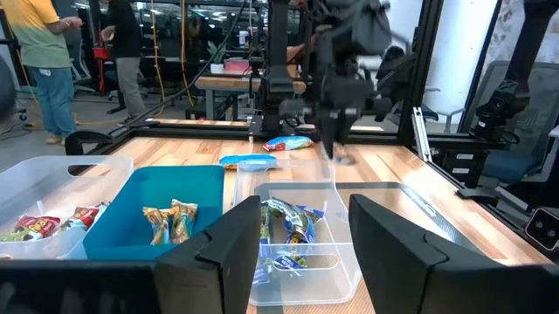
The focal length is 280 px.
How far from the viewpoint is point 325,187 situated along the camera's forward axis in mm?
521

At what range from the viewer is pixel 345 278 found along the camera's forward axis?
276 millimetres

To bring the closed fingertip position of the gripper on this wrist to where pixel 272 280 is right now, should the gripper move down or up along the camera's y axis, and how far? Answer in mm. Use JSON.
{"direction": "down", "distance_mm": 97}

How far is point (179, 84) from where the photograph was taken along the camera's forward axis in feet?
11.55

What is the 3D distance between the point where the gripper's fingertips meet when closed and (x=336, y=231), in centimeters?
30.5

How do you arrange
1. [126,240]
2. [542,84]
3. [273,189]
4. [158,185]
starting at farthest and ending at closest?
[542,84], [273,189], [158,185], [126,240]

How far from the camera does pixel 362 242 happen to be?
0.09m

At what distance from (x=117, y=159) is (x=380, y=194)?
432 millimetres

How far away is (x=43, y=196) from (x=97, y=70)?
14.041ft

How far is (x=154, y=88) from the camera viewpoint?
11.811 feet

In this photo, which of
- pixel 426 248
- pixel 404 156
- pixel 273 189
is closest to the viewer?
pixel 426 248

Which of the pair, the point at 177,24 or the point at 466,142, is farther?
the point at 177,24

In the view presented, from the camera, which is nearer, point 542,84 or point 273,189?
point 273,189

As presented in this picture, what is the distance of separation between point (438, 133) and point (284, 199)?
591 millimetres

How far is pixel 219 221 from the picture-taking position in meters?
0.08

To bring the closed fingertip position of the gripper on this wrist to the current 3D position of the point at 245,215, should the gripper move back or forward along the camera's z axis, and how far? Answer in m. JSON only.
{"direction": "back", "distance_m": 0.024}

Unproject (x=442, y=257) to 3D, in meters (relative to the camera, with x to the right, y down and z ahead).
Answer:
(0.035, 0.021, 0.060)

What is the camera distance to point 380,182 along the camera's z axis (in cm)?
55.2

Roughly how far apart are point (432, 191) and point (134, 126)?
740 millimetres

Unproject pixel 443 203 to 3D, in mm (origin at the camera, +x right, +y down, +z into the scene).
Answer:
(280, 76, 487)

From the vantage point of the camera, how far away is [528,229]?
393mm

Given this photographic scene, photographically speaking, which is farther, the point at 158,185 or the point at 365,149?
the point at 365,149

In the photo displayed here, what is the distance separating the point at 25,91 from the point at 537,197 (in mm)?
5531

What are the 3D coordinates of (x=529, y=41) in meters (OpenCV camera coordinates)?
(0.580, -0.278, 0.655)

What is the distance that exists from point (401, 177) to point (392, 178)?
0.86 inches

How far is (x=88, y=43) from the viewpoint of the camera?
3683 millimetres

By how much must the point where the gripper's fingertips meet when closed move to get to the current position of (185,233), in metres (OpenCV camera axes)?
(-0.130, 0.072, 0.242)
